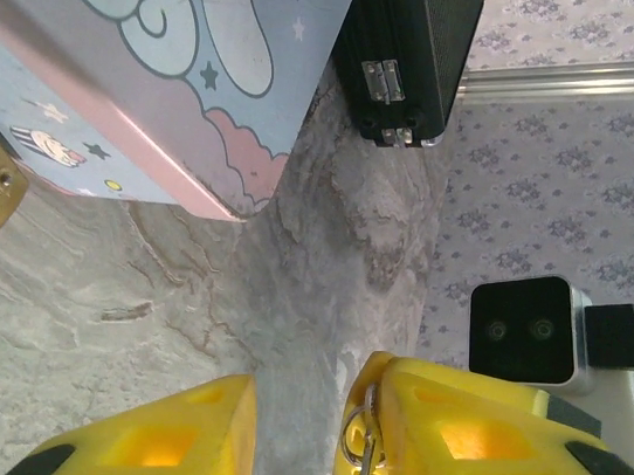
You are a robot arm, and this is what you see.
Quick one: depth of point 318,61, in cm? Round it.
14 centimetres.

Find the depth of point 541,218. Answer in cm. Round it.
68 centimetres.

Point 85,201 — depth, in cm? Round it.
16 centimetres.

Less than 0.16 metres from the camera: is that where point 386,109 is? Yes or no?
No.

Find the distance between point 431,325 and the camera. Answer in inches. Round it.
27 inches.

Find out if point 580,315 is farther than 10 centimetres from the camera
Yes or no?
Yes.

